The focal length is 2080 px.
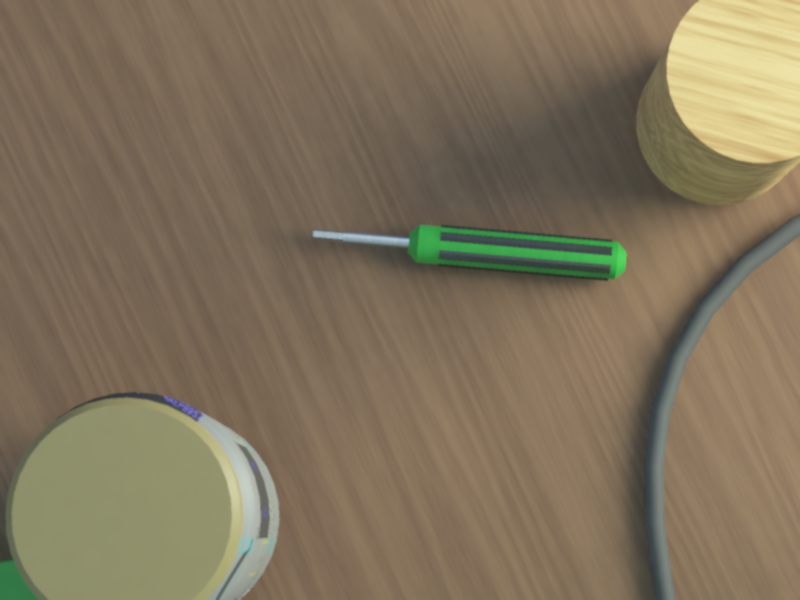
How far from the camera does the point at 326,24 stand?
69.5cm

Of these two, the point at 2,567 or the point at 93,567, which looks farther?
the point at 2,567

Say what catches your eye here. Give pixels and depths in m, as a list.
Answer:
- screwdriver [500,250]: 0.674 m

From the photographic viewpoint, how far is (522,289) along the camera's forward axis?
2.248ft

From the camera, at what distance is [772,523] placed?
0.677 metres

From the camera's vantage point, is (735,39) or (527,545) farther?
(527,545)

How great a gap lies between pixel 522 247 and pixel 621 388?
0.057 m

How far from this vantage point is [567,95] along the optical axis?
69.2 cm

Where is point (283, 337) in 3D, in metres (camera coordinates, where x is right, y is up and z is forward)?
(-0.038, -0.012, 0.683)

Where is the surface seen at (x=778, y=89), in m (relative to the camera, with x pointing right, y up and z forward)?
(0.111, 0.062, 0.610)

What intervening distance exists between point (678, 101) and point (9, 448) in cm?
24.5

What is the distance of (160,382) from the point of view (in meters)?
0.682

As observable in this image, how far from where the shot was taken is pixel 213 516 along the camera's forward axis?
1.777 feet

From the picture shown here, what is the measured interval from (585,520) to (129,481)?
189 millimetres

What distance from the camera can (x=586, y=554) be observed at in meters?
0.676

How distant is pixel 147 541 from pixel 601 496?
18.9 centimetres

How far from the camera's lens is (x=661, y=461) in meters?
0.673
